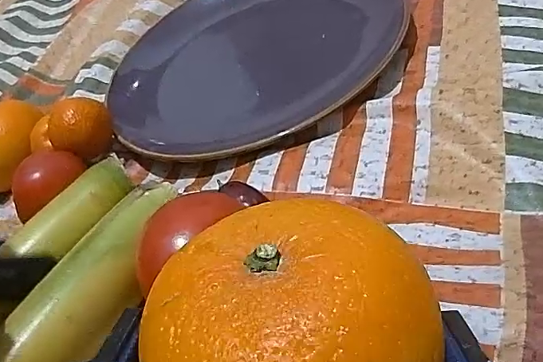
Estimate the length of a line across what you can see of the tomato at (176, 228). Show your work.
True size ≈ 4.0 cm
Opposite edges: (136, 265), (219, 191)
Size in pixels = √((219 - 136)² + (265 - 191)²) = 111 px
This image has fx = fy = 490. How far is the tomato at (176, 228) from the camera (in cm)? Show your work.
Distance from the camera = focal length × true size / size in pixels = 490 × 4.0 / 111 = 17.7 cm
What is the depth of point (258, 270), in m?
0.093
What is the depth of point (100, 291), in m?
0.179
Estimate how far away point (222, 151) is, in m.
0.230
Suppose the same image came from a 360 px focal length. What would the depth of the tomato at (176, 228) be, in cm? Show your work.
Distance from the camera = focal length × true size / size in pixels = 360 × 4.0 / 111 = 13.0 cm
